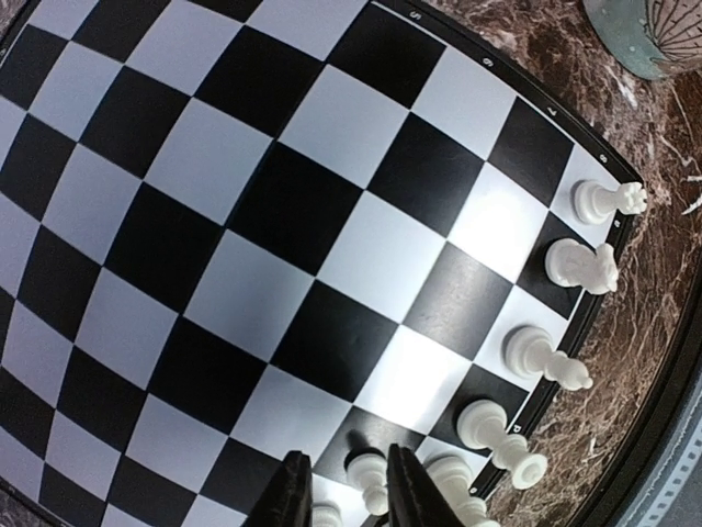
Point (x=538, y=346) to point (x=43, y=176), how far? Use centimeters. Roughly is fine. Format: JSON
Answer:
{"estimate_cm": 19}
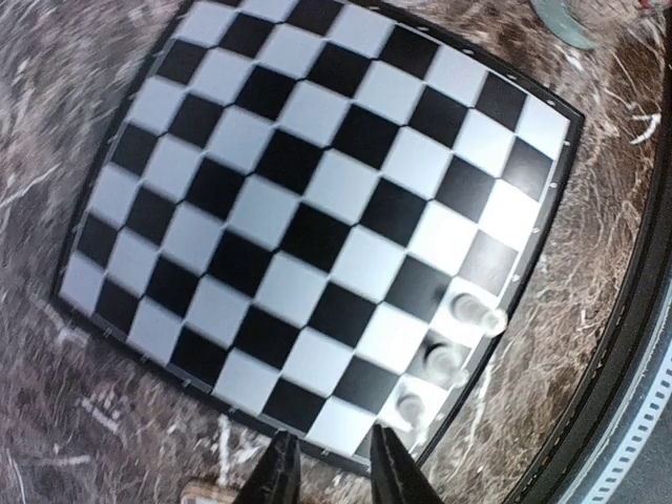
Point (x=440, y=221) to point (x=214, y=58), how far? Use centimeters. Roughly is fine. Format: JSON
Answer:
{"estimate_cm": 17}
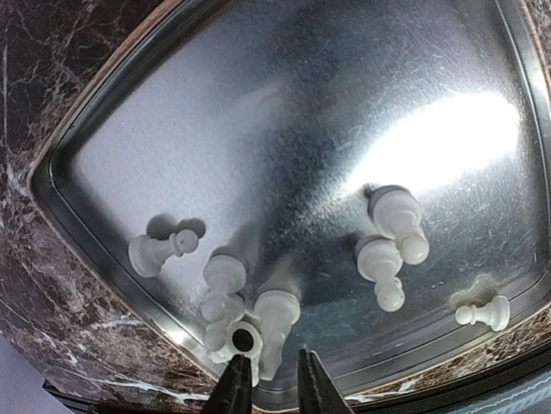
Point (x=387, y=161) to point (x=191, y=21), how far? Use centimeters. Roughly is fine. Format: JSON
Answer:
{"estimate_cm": 7}
